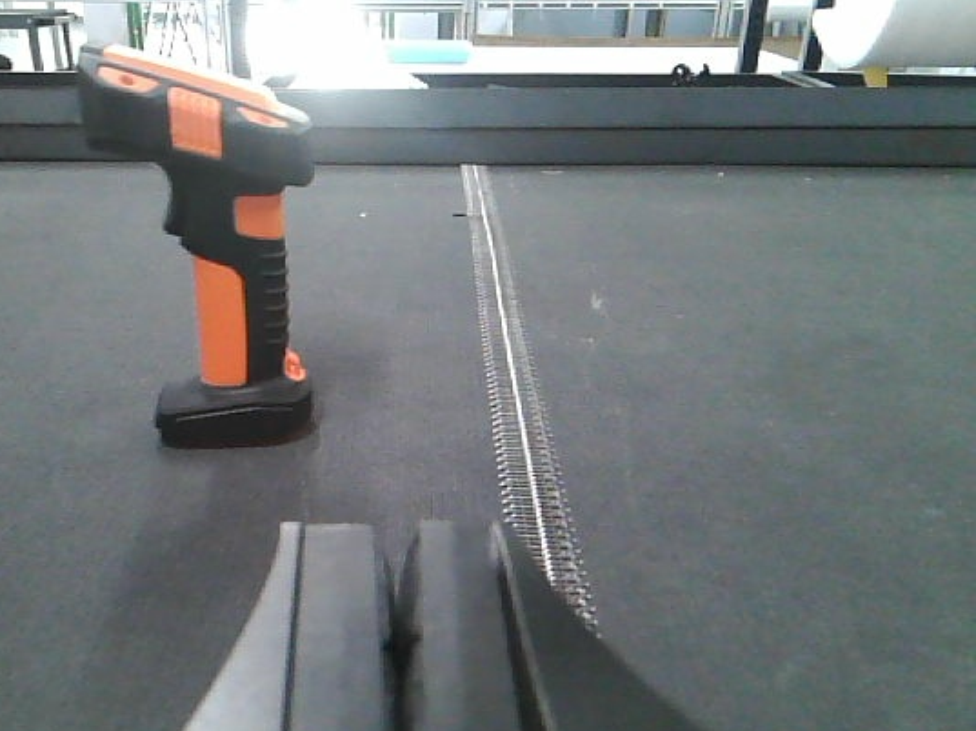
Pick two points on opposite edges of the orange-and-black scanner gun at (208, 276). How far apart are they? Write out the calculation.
Real span: about 16.6 cm
Edges: (191, 70), (223, 445)
Span in the image = sqrt((223 - 191)^2 + (445 - 70)^2) = 376 px
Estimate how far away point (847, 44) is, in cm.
143.3
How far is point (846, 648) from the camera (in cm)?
30.8
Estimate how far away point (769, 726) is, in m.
0.277
